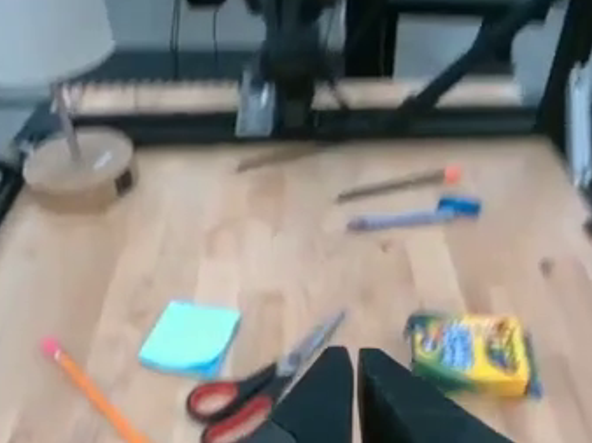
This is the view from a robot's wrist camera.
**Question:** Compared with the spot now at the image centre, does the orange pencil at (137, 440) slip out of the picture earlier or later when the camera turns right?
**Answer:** earlier

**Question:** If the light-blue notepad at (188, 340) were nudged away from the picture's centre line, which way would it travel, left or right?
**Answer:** left

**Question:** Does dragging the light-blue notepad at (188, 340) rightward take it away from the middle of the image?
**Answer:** no

